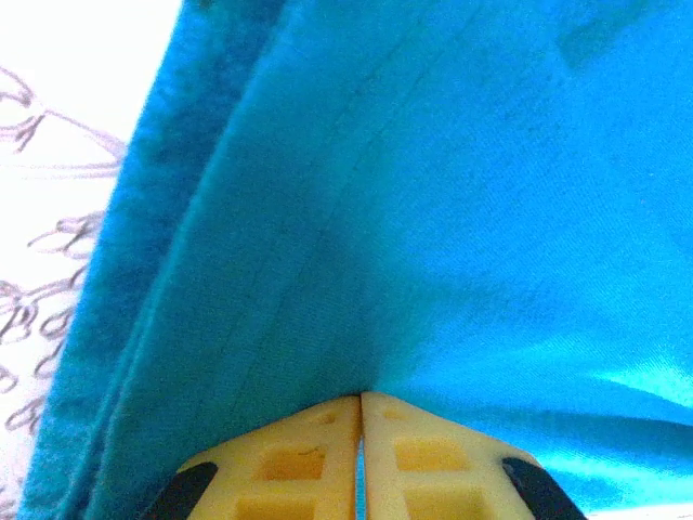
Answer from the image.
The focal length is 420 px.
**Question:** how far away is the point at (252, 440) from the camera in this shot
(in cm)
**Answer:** 7.1cm

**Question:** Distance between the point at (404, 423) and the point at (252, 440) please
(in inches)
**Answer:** 1.0in

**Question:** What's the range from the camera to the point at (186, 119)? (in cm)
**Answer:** 5.9cm

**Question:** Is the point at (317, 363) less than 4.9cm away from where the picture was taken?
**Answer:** no

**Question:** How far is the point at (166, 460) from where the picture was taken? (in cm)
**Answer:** 7.4cm

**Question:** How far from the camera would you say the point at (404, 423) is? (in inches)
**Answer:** 3.0in

